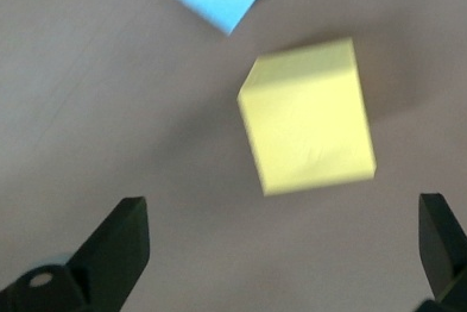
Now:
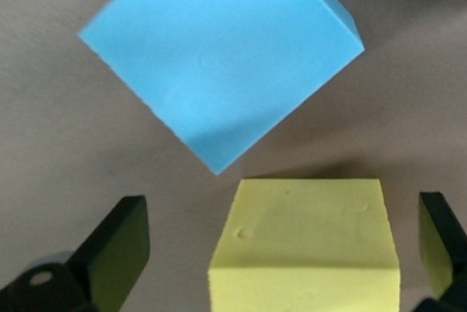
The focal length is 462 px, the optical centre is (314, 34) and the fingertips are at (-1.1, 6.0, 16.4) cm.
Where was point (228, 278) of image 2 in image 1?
[253, 96]
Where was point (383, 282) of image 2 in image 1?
[347, 78]
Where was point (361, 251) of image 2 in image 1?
[333, 64]
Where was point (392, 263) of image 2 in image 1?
[352, 66]
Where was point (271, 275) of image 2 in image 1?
[279, 89]
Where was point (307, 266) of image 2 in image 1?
[299, 78]
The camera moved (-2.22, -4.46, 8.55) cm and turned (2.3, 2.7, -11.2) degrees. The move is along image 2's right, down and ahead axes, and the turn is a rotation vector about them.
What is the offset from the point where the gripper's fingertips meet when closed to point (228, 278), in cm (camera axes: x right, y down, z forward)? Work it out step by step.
Match in image 1: (253, 96)
Lens distortion: small
Without the rotation = (253, 96) rotated by (-2.3, -2.7, 11.2) degrees = (218, 100)
Shift in y = 100 - 278 = -178 px
Pixels from centre = 100 - 34 = 66 px
Depth = (focal length · move down - pixels from centre · move ahead) / shift = (462 · (-4.46) - 66 · 8.55) / (-178) = (-2060.52 - 564.3) / (-178) = -2624.82 / (-178) = 14.7 cm
Right of the camera = (x - centre x) · depth / focal length = (228 - 314) · 14.7 / 462 = -2.7 cm
Down from the camera = (y - centre y) · depth / focal length = (278 - 34) · 14.7 / 462 = 7.8 cm
From the fingertips = (right, down, depth) - fingertips = (-2.7, 7.8, 14.7) - (-1.1, 6.0, 16.4) = (-1.6, 1.8, -1.7) cm
Is that point where the fingertips would close? maybe
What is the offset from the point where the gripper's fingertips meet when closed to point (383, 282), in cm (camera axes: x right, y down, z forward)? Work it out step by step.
Match in image 1: (347, 78)
Lens distortion: small
Without the rotation = (347, 78) rotated by (-2.3, -2.7, 11.2) degrees = (314, 100)
Shift in y = 100 - 282 = -182 px
Pixels from centre = 100 - 34 = 66 px
Depth = (focal length · move down - pixels from centre · move ahead) / shift = (462 · (-4.46) - 66 · 8.55) / (-182) = (-2060.52 - 564.3) / (-182) = -2624.82 / (-182) = 14.4 cm
Right of the camera = (x - centre x) · depth / focal length = (383 - 314) · 14.4 / 462 = 2.2 cm
Down from the camera = (y - centre y) · depth / focal length = (282 - 34) · 14.4 / 462 = 7.7 cm
From the fingertips = (right, down, depth) - fingertips = (2.2, 7.7, 14.4) - (-1.1, 6.0, 16.4) = (3.3, 1.7, -2.0) cm
Is that point where the fingertips would close? maybe
